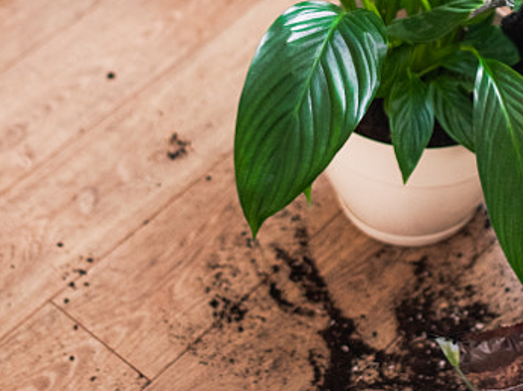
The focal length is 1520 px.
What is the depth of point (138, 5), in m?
2.016
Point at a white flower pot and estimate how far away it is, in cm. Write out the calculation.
Position in the image: (402, 200)
Edges: (330, 180), (479, 201)
Size in pixels = sqrt((479 - 330)**2 + (201 - 180)**2) = 150 px
Physical size ~ 16.1 cm
Depth = focal length * physical size / size in pixels = 1520 * 16.1 / 150 = 163.1 cm
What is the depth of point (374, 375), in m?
1.599
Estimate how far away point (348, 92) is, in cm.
127.3
